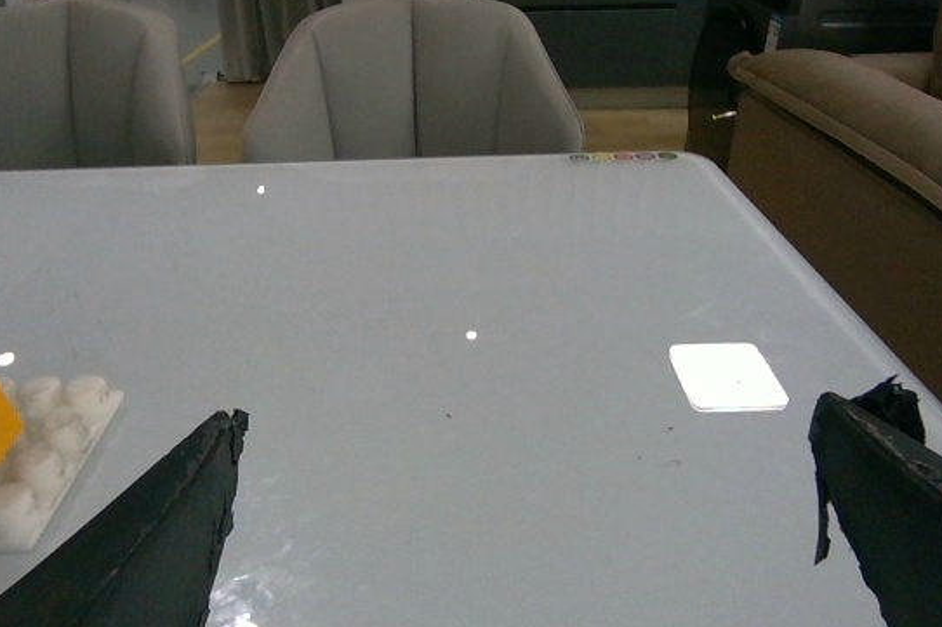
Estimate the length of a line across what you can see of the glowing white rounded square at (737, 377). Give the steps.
True span ≈ 7.3 cm
Edge pixels: (678, 377), (776, 377)
Apparent span = 776 - 678 = 98 px
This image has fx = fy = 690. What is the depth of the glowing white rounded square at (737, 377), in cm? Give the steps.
Depth = focal length * true span / apparent span = 690 * 7.3 / 98 = 51.4 cm
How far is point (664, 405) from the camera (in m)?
0.49
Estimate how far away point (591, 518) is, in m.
0.41
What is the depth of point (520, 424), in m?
0.48
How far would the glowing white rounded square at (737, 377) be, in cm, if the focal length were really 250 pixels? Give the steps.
Depth = focal length * true span / apparent span = 250 * 7.3 / 98 = 18.6 cm
